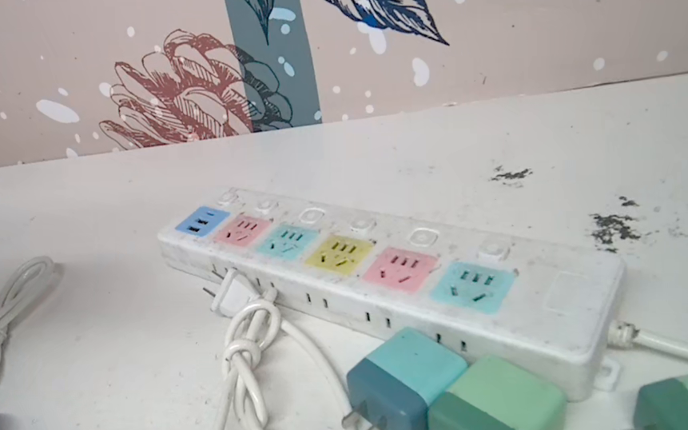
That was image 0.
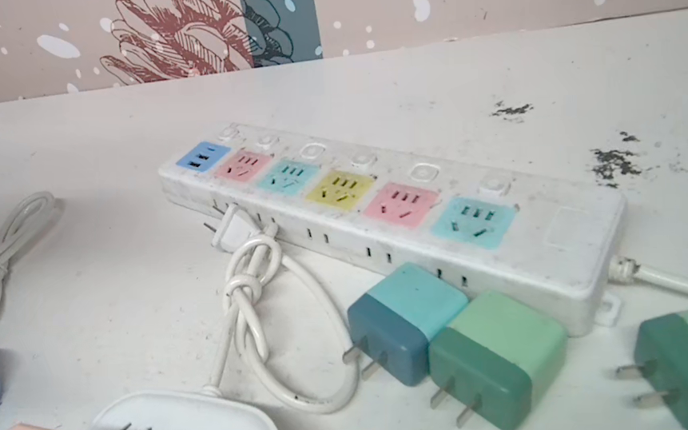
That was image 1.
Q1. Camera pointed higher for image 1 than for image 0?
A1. no

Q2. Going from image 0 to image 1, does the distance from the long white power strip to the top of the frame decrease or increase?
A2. decrease

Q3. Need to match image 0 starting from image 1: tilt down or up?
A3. up

